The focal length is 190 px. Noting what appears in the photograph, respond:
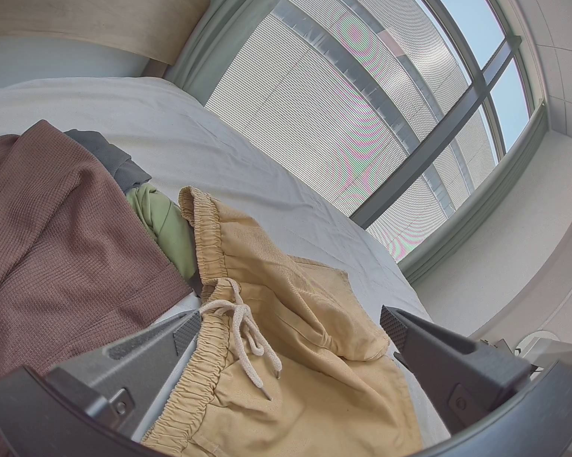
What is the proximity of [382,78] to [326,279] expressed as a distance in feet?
4.228

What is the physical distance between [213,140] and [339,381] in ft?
2.270

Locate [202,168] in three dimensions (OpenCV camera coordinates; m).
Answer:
(-0.191, -0.134, 0.405)

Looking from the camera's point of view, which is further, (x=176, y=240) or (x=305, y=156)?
(x=305, y=156)

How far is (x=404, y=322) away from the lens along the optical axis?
0.238 feet

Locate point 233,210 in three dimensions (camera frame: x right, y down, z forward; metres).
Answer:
(-0.064, -0.021, 0.228)

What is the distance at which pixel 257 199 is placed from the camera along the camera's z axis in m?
0.494

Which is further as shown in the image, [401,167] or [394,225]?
[394,225]

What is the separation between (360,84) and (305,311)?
130.9 cm

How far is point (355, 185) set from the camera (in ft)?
4.491

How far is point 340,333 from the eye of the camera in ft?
0.840

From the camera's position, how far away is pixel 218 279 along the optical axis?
0.180 m

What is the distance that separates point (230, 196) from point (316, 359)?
345 millimetres

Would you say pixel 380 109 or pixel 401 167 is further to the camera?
pixel 401 167

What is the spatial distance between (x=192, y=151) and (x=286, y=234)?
315mm

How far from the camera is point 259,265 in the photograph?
198mm

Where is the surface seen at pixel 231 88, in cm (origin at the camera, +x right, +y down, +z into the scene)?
(-30.5, -77.5, 89.2)

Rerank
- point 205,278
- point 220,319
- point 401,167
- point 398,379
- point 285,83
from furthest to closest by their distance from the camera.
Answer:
point 401,167 → point 285,83 → point 398,379 → point 205,278 → point 220,319

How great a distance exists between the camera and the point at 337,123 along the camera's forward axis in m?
1.085

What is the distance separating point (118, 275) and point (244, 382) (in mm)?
141

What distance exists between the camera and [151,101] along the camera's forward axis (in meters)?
0.451

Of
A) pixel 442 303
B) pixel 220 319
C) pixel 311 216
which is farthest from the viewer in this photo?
pixel 442 303

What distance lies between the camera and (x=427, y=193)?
4.507ft
